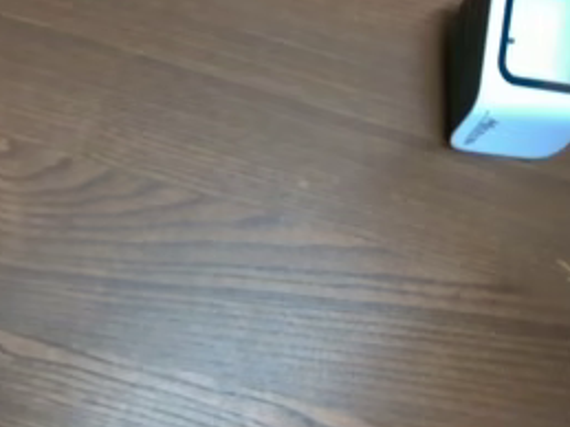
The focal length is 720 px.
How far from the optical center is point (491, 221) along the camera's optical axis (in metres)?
0.542

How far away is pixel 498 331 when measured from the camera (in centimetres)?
51.6

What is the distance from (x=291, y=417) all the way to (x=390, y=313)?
0.332 feet

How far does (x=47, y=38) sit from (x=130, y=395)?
0.249m

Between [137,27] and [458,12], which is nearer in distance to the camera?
[137,27]

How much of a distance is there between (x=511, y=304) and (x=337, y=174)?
15.6 centimetres

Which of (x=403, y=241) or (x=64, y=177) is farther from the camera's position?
(x=403, y=241)

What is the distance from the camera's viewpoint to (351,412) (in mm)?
466

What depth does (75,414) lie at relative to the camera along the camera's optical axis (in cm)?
41.6

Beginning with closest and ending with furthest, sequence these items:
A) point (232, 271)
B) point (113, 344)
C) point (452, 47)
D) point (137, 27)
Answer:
point (113, 344), point (232, 271), point (137, 27), point (452, 47)

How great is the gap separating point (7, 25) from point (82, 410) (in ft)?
0.868

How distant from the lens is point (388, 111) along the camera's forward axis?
547 millimetres

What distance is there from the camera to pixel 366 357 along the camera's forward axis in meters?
0.481

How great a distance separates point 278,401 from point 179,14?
282 mm

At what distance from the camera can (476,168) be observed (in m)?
0.553

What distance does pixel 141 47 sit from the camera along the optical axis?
50.7cm

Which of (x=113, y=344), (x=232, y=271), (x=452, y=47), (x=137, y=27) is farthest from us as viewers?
(x=452, y=47)

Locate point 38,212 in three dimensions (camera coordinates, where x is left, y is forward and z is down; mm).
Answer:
(159, 449, -1)

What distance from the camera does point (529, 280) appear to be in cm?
53.6

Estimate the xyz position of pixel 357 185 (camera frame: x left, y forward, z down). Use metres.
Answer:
(-0.050, 0.520, -0.018)

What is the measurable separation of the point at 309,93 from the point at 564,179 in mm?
209

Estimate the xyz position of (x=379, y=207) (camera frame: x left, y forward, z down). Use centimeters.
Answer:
(-6.6, 52.0, -0.3)

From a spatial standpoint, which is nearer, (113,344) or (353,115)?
(113,344)
